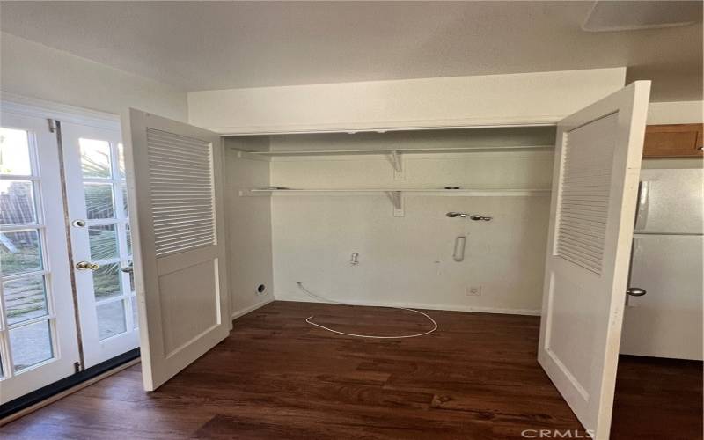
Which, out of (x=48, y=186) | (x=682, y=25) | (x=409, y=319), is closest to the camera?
(x=682, y=25)

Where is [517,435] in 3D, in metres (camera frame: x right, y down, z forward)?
(0.87, 1.13, 1.65)

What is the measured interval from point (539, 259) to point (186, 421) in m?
3.31

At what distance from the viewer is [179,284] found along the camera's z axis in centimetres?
223

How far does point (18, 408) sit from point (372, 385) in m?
2.09

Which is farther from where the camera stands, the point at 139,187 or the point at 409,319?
the point at 409,319

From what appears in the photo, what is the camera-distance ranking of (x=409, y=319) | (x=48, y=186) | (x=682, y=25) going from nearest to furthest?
(x=682, y=25) < (x=48, y=186) < (x=409, y=319)

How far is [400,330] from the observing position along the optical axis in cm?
295

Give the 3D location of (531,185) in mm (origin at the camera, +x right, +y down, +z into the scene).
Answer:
(1814, -352, 3188)

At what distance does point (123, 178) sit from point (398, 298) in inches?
112

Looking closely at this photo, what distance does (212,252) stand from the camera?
254 centimetres

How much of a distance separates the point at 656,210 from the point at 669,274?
0.48 meters

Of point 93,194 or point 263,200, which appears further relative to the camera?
point 263,200

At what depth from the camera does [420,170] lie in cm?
340

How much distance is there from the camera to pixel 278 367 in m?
2.35

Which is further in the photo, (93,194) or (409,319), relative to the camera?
(409,319)

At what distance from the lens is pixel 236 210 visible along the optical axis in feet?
10.4

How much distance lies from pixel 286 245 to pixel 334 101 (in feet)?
6.41

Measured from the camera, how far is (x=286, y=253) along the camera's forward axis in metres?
3.82

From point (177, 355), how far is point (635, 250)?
134 inches

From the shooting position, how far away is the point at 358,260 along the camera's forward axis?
3639 millimetres

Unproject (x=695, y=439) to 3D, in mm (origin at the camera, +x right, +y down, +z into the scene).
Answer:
(1801, 1151, 1649)

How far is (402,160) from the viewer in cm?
342
